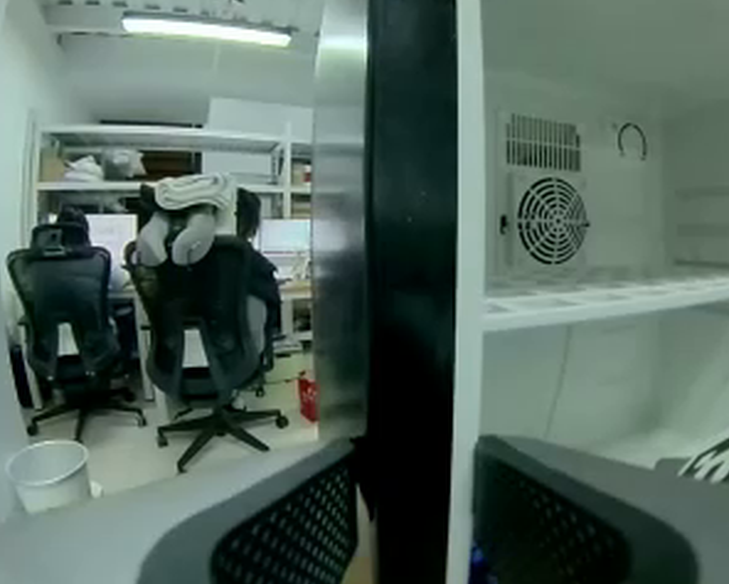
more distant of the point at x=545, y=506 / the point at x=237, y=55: the point at x=237, y=55
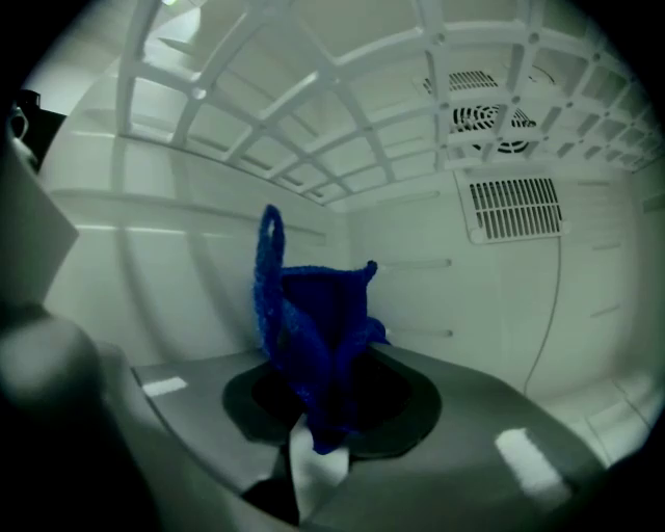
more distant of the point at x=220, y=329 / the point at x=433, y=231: the point at x=433, y=231
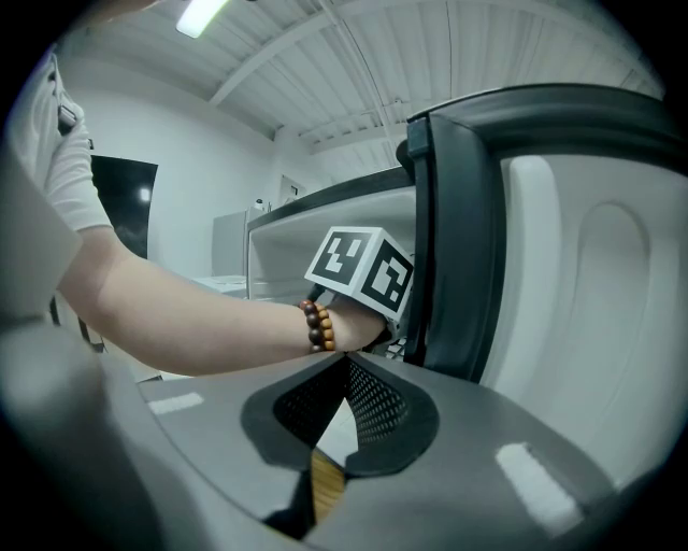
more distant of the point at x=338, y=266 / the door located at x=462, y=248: the point at x=338, y=266
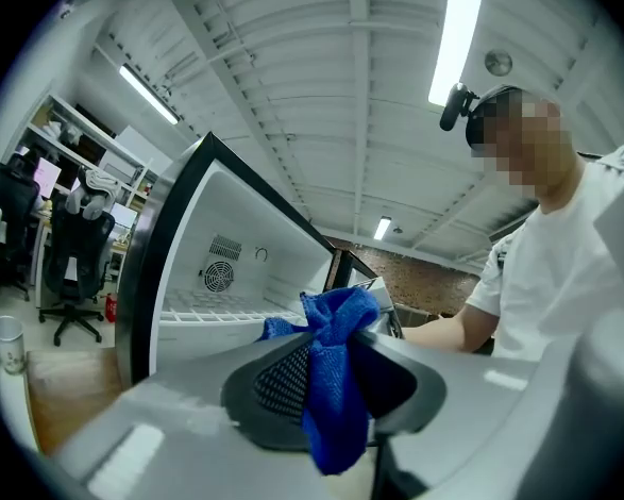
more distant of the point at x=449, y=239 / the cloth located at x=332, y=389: the point at x=449, y=239
